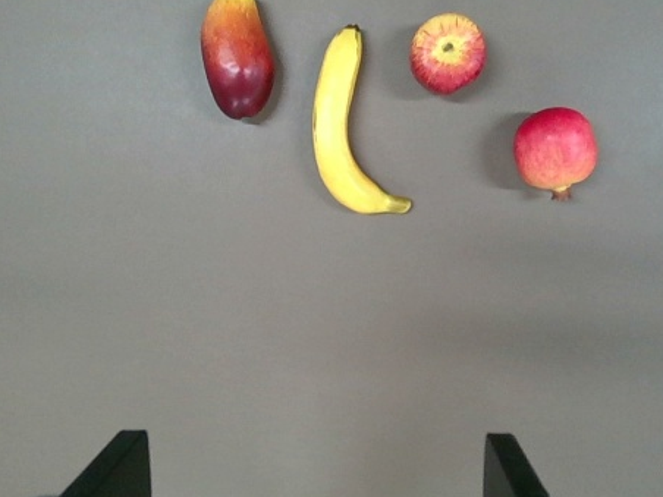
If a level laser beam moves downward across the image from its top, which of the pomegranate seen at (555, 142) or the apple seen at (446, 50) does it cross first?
the apple
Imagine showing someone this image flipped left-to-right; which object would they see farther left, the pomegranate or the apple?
the pomegranate
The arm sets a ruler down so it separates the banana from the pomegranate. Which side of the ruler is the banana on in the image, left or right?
left
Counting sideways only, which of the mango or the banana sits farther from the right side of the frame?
the mango
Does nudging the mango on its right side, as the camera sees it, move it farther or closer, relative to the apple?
farther
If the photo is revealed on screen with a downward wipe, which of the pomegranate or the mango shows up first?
the mango
